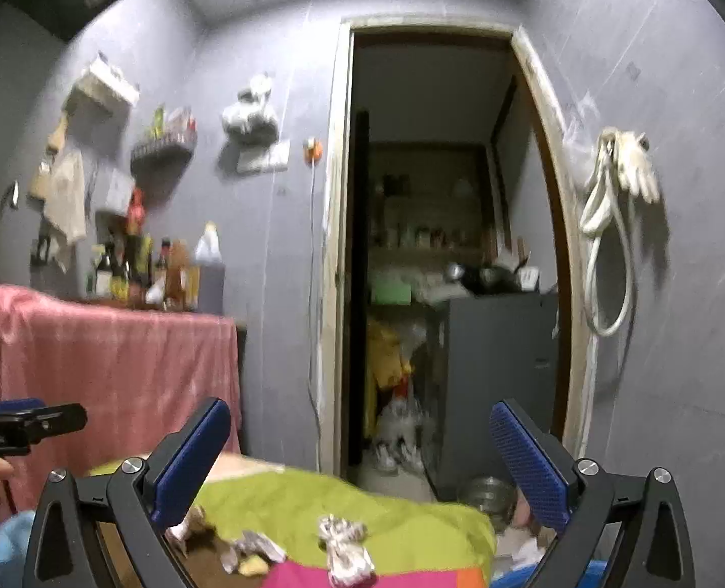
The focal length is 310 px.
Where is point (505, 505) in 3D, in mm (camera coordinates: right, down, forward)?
(493, 713, 795)

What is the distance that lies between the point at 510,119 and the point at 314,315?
166.9cm

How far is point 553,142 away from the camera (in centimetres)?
78.5

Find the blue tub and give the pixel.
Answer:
(582, 587)

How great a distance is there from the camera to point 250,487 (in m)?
0.347

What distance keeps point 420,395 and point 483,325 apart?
69.7cm

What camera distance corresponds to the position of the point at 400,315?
1938 mm

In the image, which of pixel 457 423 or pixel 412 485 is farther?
pixel 412 485

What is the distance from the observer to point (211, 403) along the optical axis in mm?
98

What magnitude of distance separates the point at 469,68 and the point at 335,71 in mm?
885

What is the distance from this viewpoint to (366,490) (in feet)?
3.817

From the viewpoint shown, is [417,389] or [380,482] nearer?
[380,482]

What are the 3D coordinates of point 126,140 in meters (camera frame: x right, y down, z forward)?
(-0.859, -0.582, 0.791)

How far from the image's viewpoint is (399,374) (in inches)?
66.15

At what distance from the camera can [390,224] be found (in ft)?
6.913

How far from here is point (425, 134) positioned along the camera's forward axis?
2.013 meters

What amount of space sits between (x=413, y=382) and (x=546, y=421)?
2.681ft

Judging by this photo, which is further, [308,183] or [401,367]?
[401,367]
